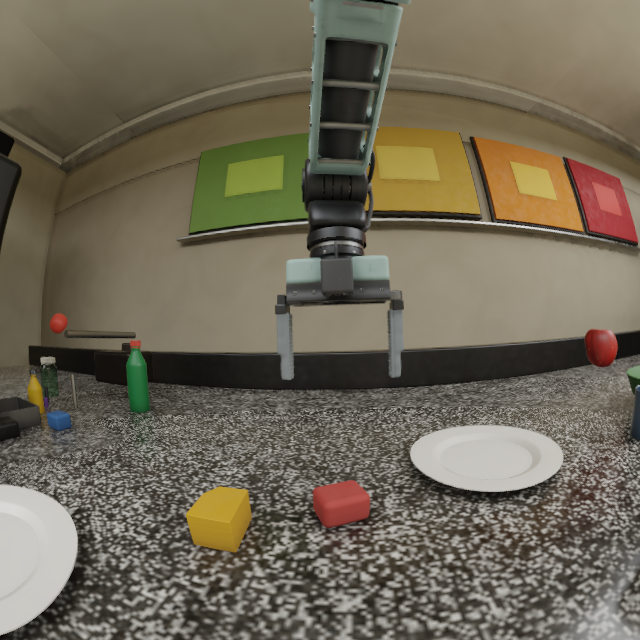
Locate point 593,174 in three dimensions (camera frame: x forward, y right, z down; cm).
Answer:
(129.1, 232.4, -123.6)

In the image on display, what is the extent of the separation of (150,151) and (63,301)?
4.974 feet

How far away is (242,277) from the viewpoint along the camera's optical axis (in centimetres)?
155.6

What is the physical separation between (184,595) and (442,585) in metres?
0.226

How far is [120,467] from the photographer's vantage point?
349 millimetres

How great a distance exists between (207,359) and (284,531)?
1046 millimetres

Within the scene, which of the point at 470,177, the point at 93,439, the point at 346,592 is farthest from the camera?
the point at 470,177

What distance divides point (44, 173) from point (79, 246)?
1142 mm

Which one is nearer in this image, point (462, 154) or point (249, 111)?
point (462, 154)

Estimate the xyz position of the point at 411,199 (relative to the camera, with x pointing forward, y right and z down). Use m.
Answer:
(1.436, 0.526, -0.692)

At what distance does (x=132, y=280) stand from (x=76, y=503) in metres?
1.821

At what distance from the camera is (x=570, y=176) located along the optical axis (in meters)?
1.345

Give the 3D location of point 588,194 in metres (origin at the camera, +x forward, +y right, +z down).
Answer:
(1.297, 2.128, -0.995)

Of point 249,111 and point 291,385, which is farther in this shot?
point 249,111

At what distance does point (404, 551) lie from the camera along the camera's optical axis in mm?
207

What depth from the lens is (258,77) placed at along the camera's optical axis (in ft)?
4.805

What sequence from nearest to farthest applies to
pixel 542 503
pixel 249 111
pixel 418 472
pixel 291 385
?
pixel 542 503, pixel 418 472, pixel 291 385, pixel 249 111

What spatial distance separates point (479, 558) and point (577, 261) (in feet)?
7.049

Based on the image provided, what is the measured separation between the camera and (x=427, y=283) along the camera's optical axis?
1.452m

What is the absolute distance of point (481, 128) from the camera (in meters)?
1.448

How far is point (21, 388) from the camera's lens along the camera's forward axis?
683mm

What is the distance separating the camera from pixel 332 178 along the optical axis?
28.7 cm

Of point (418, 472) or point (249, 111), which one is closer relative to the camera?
point (418, 472)
